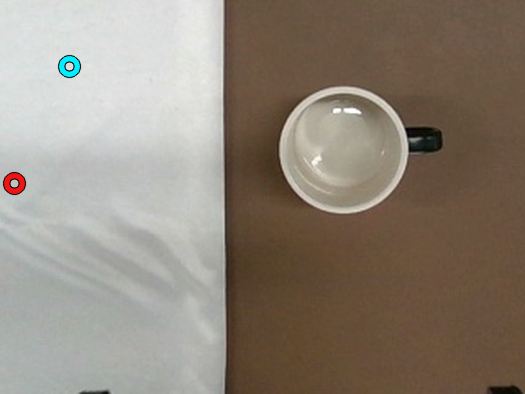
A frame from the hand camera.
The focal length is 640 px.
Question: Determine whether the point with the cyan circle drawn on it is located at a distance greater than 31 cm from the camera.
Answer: Yes.

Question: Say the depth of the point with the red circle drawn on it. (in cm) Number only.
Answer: 58.4

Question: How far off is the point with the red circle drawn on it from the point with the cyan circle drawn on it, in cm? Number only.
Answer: 11.4

